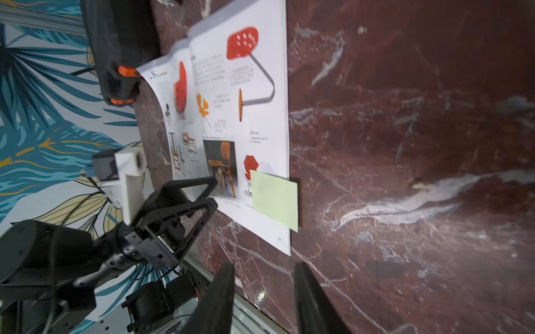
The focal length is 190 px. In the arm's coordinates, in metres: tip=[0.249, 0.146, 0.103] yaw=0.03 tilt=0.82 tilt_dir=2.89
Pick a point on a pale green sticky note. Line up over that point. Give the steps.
Pale green sticky note: pixel (274, 191)
Where the gripper would land: (345, 207)
Offset right in the picture: about -0.082 m
Offset up in the picture: about -0.012 m (measured in the arm's xy plane; from this camera angle, the point appears above the landing spot)
Picture right, in the arm's axes = (cos(yaw), sin(yaw)) = (cos(0.03), sin(0.03)) = (1.000, 0.030)
Picture up, in the arm's axes = (-sin(yaw), cos(yaw)) = (-0.030, 1.000)
Move = offset right * picture right + offset up * picture up = -0.082 * (1.000, 0.030) + (-0.012) * (-0.030, 1.000) = (-0.082, -0.014) m
New position = tip + move = (0.249, 0.146) + (-0.082, -0.014) = (0.167, 0.132) m
Distance to move = sqrt((-0.082)^2 + (-0.014)^2) = 0.083 m
Lined up to begin with (within 0.02 m)? 0.083 >= 0.02, so no
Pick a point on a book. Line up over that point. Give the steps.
Book: pixel (218, 82)
Where the gripper would land: (345, 207)
Offset right in the picture: about -0.181 m
Offset up in the picture: about 0.107 m
Picture right, in the arm's axes = (cos(yaw), sin(yaw)) = (cos(0.03), sin(0.03)) = (1.000, 0.030)
Picture up, in the arm's axes = (-sin(yaw), cos(yaw)) = (-0.030, 1.000)
Move = offset right * picture right + offset up * picture up = -0.181 * (1.000, 0.030) + 0.107 * (-0.030, 1.000) = (-0.184, 0.102) m
New position = tip + move = (0.249, 0.146) + (-0.184, 0.102) = (0.065, 0.248) m
Distance to move = sqrt((-0.184)^2 + 0.102^2) = 0.210 m
Lined up to begin with (within 0.02 m)? 0.210 >= 0.02, so no
